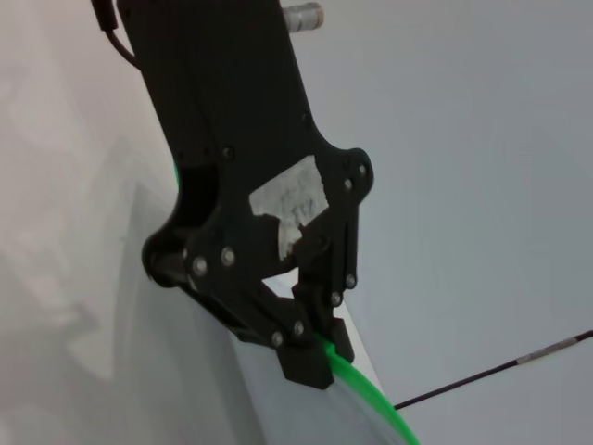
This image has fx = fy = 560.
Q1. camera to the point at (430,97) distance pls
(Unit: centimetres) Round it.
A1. 47 cm

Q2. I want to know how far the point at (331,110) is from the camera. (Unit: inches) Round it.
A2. 21 in

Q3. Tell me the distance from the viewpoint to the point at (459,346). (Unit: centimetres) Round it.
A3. 44 cm

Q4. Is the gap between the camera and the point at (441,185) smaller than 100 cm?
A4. yes

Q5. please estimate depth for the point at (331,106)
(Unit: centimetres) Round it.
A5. 53 cm

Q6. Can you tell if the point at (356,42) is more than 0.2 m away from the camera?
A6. yes

